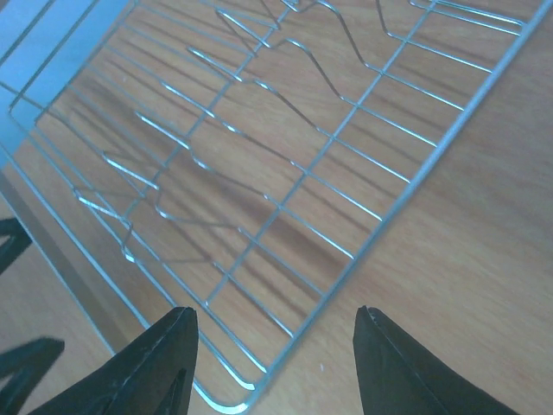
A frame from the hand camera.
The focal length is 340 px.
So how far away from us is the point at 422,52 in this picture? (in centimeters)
about 26.4 centimeters

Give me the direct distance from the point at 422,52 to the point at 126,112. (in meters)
about 0.294 meters

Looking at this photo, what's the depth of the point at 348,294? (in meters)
about 0.228 meters

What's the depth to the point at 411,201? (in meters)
about 0.232 meters

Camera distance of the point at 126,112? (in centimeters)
about 36.5 centimeters

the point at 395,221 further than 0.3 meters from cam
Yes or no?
no

